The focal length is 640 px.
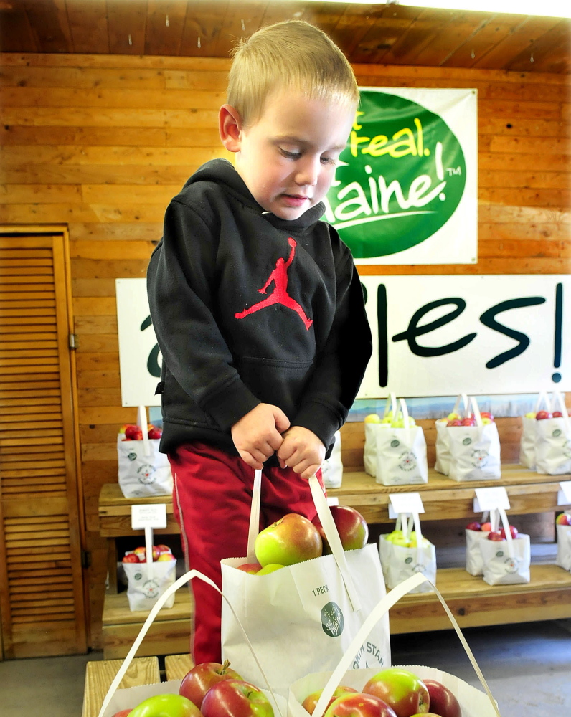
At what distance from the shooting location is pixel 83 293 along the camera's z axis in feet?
9.31

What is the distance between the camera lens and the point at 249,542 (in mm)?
873

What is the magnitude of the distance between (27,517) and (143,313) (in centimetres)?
105

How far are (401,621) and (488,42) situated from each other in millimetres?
2553

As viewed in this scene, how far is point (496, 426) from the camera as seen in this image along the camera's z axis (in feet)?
10.2

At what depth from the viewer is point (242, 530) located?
3.24 feet

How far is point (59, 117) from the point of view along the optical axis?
2.79 m

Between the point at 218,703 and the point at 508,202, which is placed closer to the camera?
the point at 218,703

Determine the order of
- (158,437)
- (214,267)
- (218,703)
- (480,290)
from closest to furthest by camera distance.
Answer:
(218,703), (214,267), (158,437), (480,290)

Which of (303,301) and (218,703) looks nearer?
(218,703)

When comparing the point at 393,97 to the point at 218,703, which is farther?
the point at 393,97

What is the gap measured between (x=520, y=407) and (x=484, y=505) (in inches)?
26.9

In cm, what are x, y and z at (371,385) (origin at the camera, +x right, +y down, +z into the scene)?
(40, 13, 303)

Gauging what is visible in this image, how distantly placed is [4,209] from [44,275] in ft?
1.08

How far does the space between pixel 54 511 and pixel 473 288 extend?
87.0 inches

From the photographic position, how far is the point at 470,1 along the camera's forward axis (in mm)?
2330

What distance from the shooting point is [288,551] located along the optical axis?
0.82m

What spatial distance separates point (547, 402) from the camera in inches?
117

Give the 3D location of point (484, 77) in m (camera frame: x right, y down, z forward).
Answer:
(0.96, -1.36, 3.10)

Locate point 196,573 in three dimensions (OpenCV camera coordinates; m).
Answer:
(-0.10, 0.24, 0.73)

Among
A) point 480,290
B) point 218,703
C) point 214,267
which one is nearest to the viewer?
point 218,703

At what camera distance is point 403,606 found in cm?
268

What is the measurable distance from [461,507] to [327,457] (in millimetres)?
1913
